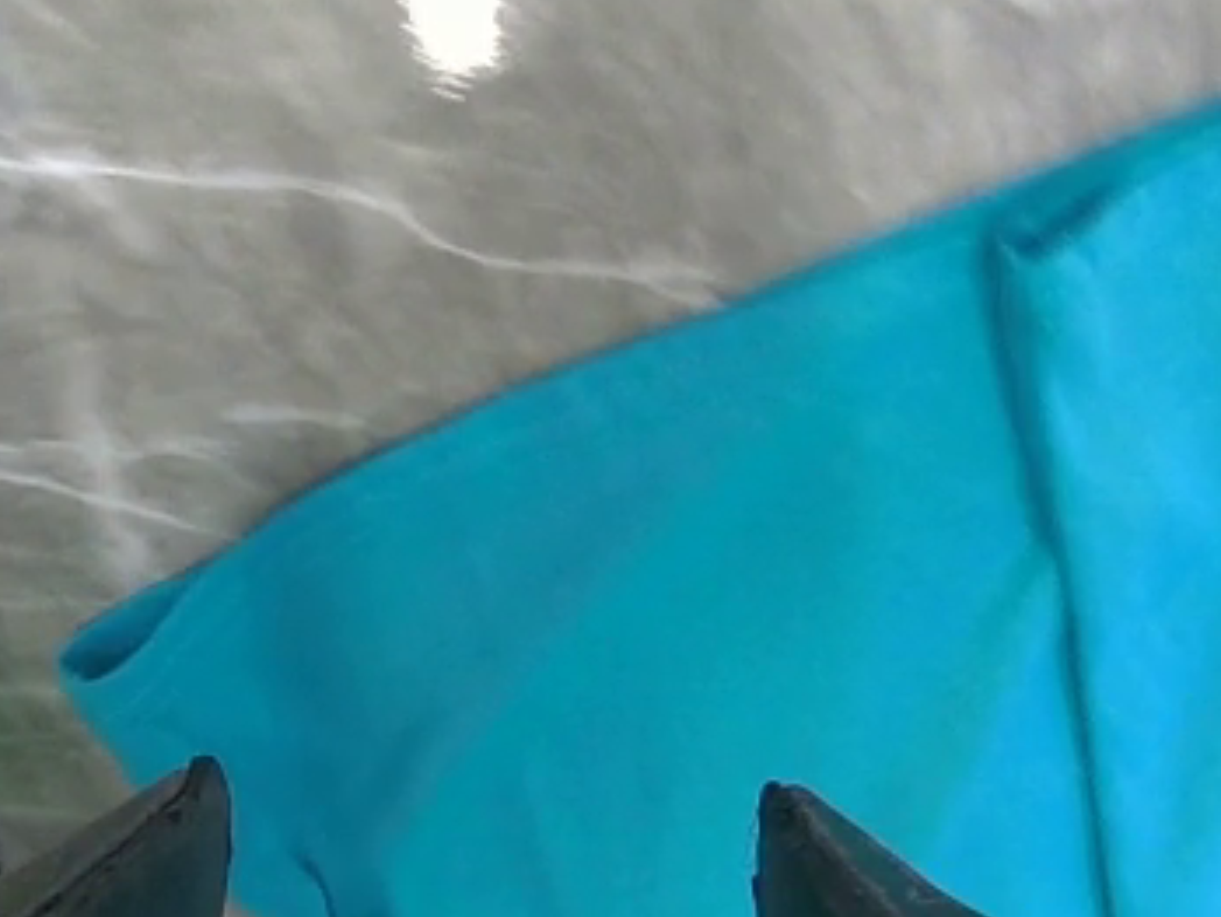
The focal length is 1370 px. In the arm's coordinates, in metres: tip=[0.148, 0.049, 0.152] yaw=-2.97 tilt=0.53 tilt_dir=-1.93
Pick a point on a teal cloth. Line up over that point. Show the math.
Teal cloth: pixel (1005, 533)
Going straight down, the gripper lands at: (311, 439)
Error right in the picture ≈ 0.164 m
Error up in the picture ≈ -0.032 m
Picture right, in the arm's axes = (cos(yaw), sin(yaw)) = (cos(-2.97), sin(-2.97)) = (-0.985, -0.171)
Picture up, in the arm's axes = (-sin(yaw), cos(yaw)) = (0.171, -0.985)
Move = error right × picture right + error up × picture up = 0.164 × (-0.985, -0.171) + (-0.032) × (0.171, -0.985) = (-0.167, 0.003) m
Target = tip + move = (0.148, 0.049) + (-0.167, 0.003) = (-0.019, 0.052) m
Length of the move = √((-0.167)² + 0.003²) = 0.167 m
Lined up before moving (within 0.02 m)? 0.167 ≥ 0.02, so no
